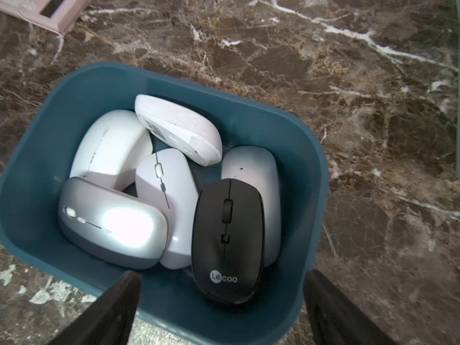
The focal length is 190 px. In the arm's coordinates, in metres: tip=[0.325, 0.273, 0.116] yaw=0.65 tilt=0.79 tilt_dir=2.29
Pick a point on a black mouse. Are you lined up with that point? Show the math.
Black mouse: at (227, 249)
Going straight down, the gripper lands at: (224, 270)
Offset right in the image ≈ 0.002 m
Offset up in the image ≈ 0.014 m
Image right, in the arm's axes = (cos(yaw), sin(yaw)) = (cos(0.65), sin(0.65)) = (0.796, 0.605)
Image up, in the arm's axes = (-sin(yaw), cos(yaw)) = (-0.605, 0.796)
Move = offset right * image right + offset up * image up = 0.002 * (0.796, 0.605) + 0.014 * (-0.605, 0.796) = (-0.007, 0.012) m
Goal = tip + move = (0.325, 0.273) + (-0.007, 0.012) = (0.318, 0.285) m
Distance to move = sqrt((-0.007)^2 + 0.012^2) = 0.014 m
Lined up (within 0.02 m)? 0.014 < 0.02, so yes
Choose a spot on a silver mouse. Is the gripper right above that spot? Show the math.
Silver mouse: at (118, 228)
Going straight down, the gripper lands at: (224, 270)
Offset right in the image ≈ -0.088 m
Offset up in the image ≈ 0.028 m
Image right, in the arm's axes = (cos(yaw), sin(yaw)) = (cos(0.65), sin(0.65)) = (0.796, 0.605)
Image up, in the arm's axes = (-sin(yaw), cos(yaw)) = (-0.605, 0.796)
Move = offset right * image right + offset up * image up = -0.088 * (0.796, 0.605) + 0.028 * (-0.605, 0.796) = (-0.087, -0.031) m
Goal = tip + move = (0.325, 0.273) + (-0.087, -0.031) = (0.238, 0.242) m
Distance to move = sqrt((-0.087)^2 + (-0.031)^2) = 0.092 m
Lined up (within 0.02 m)? 0.092 >= 0.02, so no
